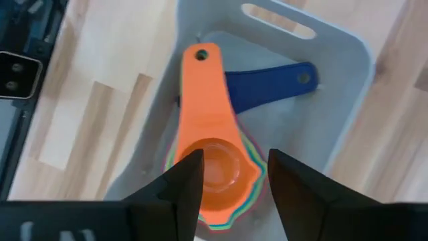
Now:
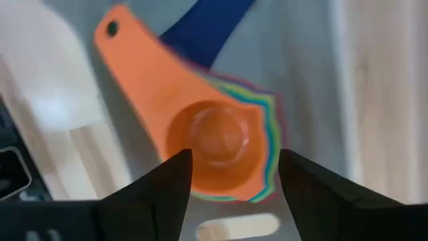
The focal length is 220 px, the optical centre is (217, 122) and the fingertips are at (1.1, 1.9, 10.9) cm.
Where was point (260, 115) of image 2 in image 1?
[256, 174]
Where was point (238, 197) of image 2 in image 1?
[205, 220]
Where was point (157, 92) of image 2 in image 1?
[202, 115]
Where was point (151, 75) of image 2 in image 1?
[206, 102]
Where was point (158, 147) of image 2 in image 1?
[176, 152]
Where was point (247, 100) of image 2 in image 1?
[255, 160]
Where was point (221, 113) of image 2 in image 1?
[229, 155]
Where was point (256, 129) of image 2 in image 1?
[247, 180]
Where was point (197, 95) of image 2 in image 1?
[227, 135]
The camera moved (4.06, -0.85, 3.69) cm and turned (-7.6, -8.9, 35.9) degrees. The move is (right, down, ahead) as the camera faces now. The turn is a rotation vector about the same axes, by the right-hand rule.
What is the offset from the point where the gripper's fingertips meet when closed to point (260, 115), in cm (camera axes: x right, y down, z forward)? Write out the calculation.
Same point in image 1: (256, 174)
Lens distortion: small
Corrected for the turn = (256, 174) rotated by (7.6, 8.9, -35.9) degrees = (305, 103)
Parallax in x = 305 - 260 = 45 px
Pixels from centre = 305 - 217 = 88 px
Depth = (focal length * move right - pixels from centre * move ahead) / parallax = (220 * 4.06 - 88 * 3.69) / 45 = (893.2 - 324.72) / 45 = 568.48 / 45 = 12.6 cm
Right of the camera = (x - centre x) * depth / focal length = (260 - 217) * 12.6 / 220 = 2.5 cm
Down from the camera = (y - centre y) * depth / focal length = (115 - 122) * 12.6 / 220 = -0.4 cm
From the fingertips = (right, down, depth) - fingertips = (2.5, -0.4, 12.6) - (1.1, 1.9, 10.9) = (1.4, -2.3, 1.7) cm
Is that point where the fingertips would close? no
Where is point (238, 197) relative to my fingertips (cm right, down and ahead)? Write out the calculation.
Same point in image 1: (205, 220)
Lens distortion: small
Corrected for the turn = (205, 220) rotated by (7.6, 8.9, -35.9) degrees = (287, 169)
Parallax in x = 287 - 238 = 49 px
Pixels from centre = 287 - 217 = 70 px
Depth = (focal length * move right - pixels from centre * move ahead) / parallax = (220 * 4.06 - 70 * 3.69) / 49 = (893.2 - 258.3) / 49 = 634.9 / 49 = 13.0 cm
Right of the camera = (x - centre x) * depth / focal length = (238 - 217) * 13.0 / 220 = 1.2 cm
Down from the camera = (y - centre y) * depth / focal length = (197 - 122) * 13.0 / 220 = 4.4 cm
From the fingertips = (right, down, depth) - fingertips = (1.2, 4.4, 13.0) - (1.1, 1.9, 10.9) = (0.1, 2.5, 2.1) cm
Is that point where the fingertips would close? no
